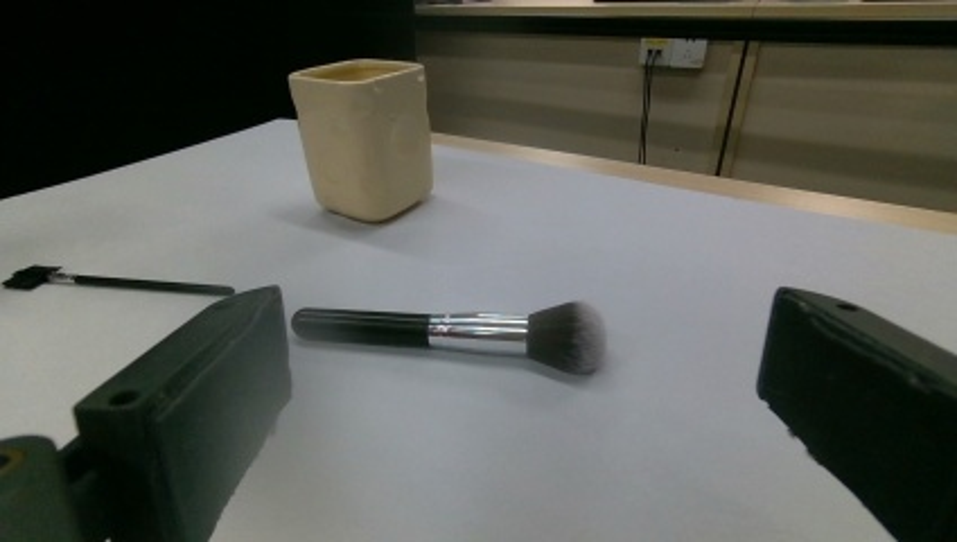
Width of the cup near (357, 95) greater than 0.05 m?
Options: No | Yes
Yes
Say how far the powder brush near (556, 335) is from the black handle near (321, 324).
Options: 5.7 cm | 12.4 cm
12.4 cm
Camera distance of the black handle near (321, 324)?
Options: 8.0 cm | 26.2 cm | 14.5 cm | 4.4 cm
26.2 cm
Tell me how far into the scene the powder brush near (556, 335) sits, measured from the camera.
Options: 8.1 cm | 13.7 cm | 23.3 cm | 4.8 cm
23.3 cm
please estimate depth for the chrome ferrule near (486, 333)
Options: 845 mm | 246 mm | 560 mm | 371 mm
246 mm
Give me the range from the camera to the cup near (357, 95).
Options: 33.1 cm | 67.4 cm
33.1 cm
